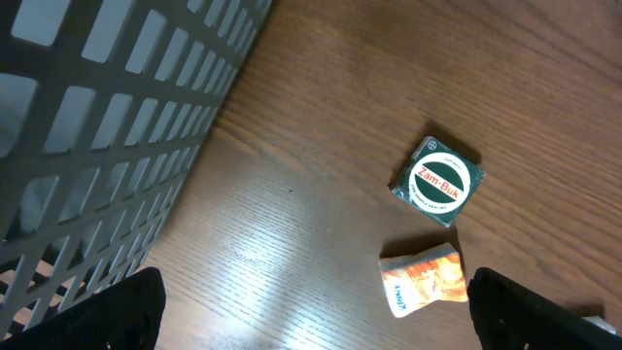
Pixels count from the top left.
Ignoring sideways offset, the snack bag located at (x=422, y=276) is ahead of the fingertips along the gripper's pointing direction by 14.8 centimetres.
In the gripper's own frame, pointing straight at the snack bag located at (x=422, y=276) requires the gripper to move down.
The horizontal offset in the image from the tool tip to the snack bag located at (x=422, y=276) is 10.1 centimetres right.
